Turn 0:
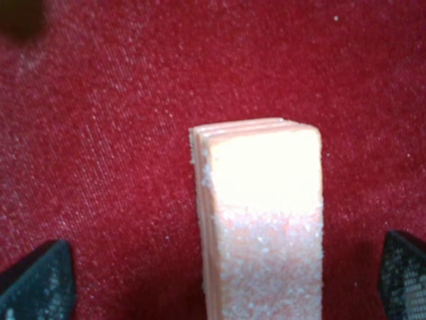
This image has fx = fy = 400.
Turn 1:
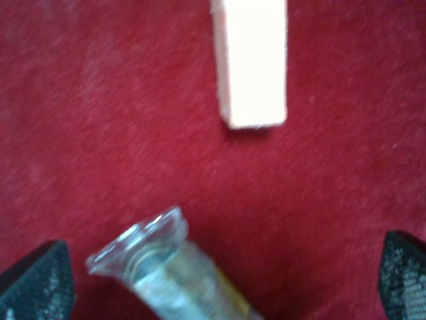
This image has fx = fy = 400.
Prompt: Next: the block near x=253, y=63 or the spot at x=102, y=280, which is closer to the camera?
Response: block near x=253, y=63

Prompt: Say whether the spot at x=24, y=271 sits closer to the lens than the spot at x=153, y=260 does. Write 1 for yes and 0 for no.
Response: 1

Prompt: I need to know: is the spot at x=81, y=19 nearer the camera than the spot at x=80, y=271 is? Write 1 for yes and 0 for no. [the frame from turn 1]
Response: 1

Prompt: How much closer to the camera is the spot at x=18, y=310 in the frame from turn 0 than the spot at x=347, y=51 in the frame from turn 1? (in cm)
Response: 13.8

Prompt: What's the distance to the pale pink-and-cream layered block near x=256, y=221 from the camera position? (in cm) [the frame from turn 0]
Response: 9.9

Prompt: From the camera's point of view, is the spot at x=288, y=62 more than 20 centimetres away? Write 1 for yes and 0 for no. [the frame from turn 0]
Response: 0

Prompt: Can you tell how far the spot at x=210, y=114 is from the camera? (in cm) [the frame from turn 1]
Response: 22.1

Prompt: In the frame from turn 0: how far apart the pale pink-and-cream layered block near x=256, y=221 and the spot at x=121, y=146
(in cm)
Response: 4.6

